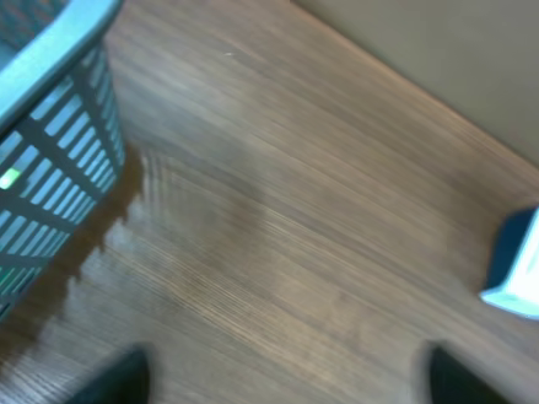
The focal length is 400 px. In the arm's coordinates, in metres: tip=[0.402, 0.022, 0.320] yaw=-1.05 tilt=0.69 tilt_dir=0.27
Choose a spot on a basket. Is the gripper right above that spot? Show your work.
Basket: at (10, 167)
Going straight down, the gripper lands at: (226, 318)
Offset right in the image ≈ -0.123 m
Offset up in the image ≈ 0.082 m
Image right, in the arm's axes = (cos(yaw), sin(yaw)) = (cos(-1.05), sin(-1.05)) = (0.498, -0.867)
Image up, in the arm's axes = (-sin(yaw), cos(yaw)) = (0.867, 0.498)
Move = offset right × image right + offset up × image up = -0.123 × (0.498, -0.867) + 0.082 × (0.867, 0.498) = (0.010, 0.147) m
New position = tip + move = (0.402, 0.022) + (0.010, 0.147) = (0.412, 0.169) m
Distance to move = √(0.010² + 0.147²) = 0.147 m
Lined up (within 0.02 m)? 0.147 ≥ 0.02, so no
